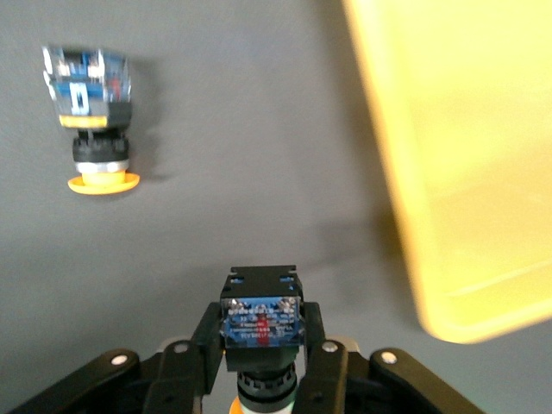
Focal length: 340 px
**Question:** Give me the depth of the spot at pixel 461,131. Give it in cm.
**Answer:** 22.7 centimeters

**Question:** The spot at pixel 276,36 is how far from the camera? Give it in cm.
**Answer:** 20.3 centimeters

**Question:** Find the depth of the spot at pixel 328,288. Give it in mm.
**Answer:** 265 millimeters

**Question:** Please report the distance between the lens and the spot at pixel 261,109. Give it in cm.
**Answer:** 21.7 centimeters

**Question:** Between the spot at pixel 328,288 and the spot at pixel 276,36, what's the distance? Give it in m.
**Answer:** 0.184 meters

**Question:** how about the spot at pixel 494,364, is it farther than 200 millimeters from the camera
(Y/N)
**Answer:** Y

